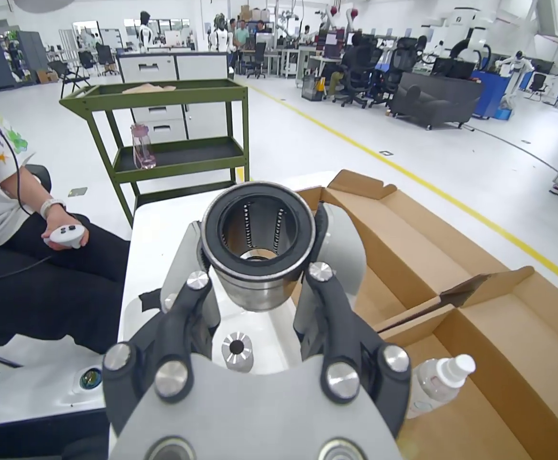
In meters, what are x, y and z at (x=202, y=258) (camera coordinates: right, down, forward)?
(-0.035, 0.013, 0.100)

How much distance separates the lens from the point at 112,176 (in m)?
0.951

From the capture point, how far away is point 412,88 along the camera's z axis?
121.56 inches

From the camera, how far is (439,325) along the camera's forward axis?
334 millimetres

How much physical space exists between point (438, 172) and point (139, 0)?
6796 millimetres

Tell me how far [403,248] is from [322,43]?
5011 millimetres

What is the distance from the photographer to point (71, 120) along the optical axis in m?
2.864

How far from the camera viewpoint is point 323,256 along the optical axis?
0.101 m

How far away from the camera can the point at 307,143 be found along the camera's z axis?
2.505 metres

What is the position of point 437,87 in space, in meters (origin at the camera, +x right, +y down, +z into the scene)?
(2.033, -1.816, 2.826)

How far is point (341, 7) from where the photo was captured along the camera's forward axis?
198.62 inches

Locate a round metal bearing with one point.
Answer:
[257, 261]

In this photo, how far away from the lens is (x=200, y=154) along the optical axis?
1.232 meters

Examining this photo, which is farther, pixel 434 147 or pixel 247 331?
pixel 434 147

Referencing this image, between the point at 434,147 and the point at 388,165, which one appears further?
the point at 434,147

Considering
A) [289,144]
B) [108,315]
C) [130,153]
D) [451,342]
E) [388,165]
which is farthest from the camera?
[289,144]

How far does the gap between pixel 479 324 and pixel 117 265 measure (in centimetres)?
73.7

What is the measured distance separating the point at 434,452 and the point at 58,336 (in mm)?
695
